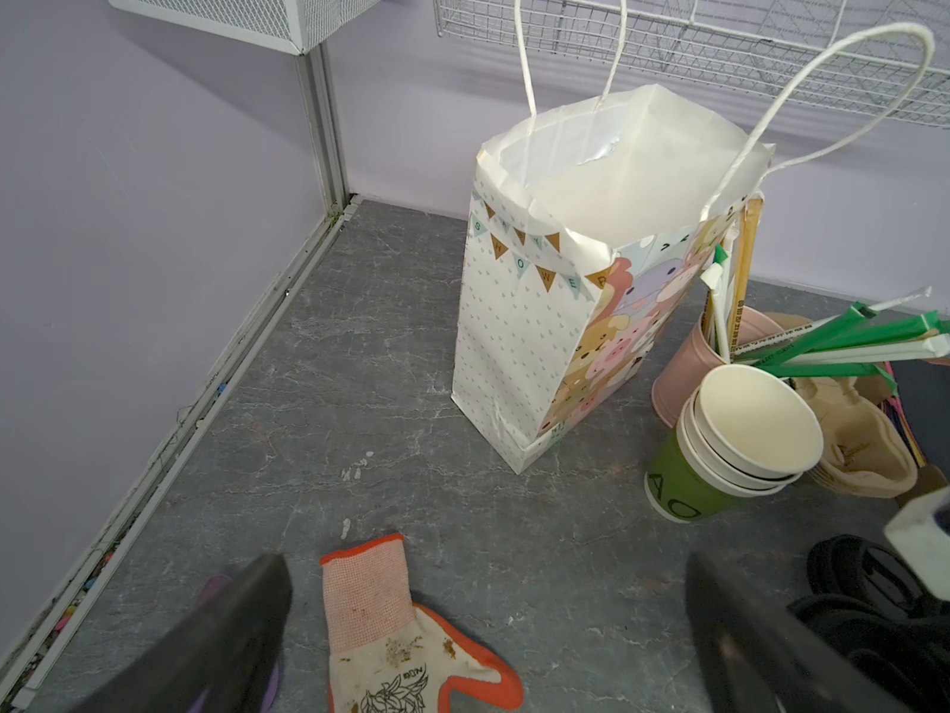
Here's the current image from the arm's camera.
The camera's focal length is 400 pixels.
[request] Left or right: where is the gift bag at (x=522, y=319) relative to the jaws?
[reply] Right.
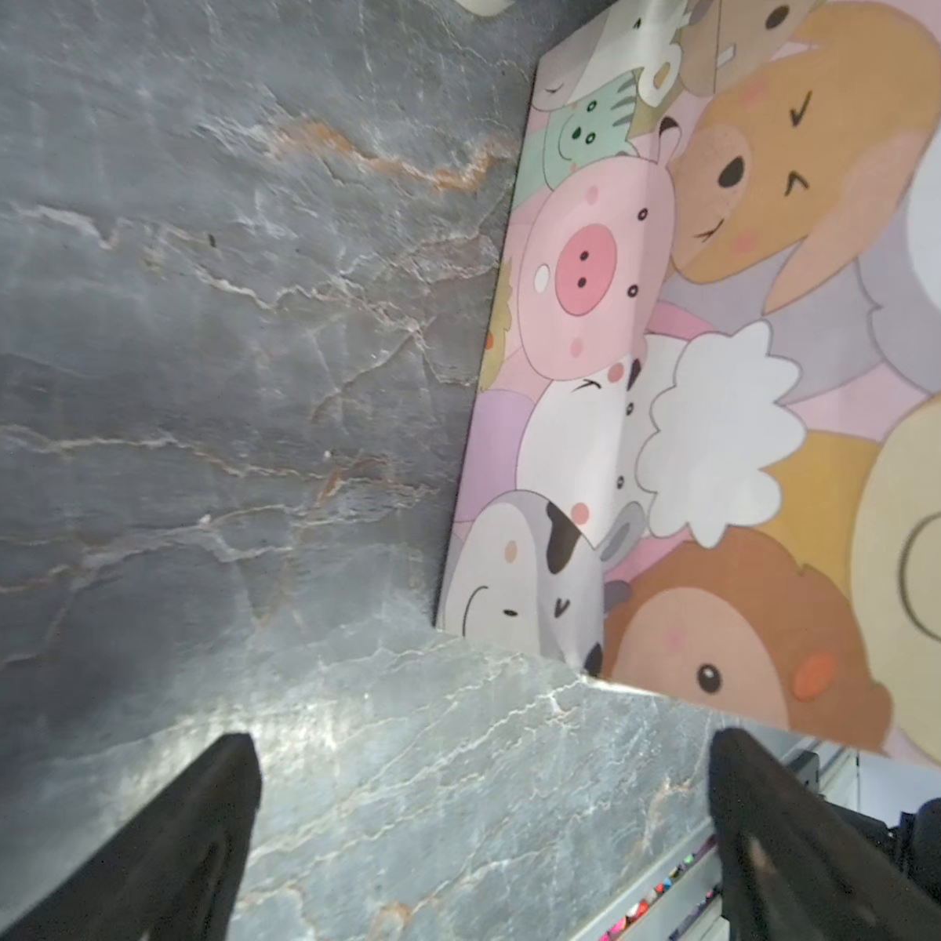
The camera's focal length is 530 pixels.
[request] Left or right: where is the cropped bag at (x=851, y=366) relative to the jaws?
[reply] Right.
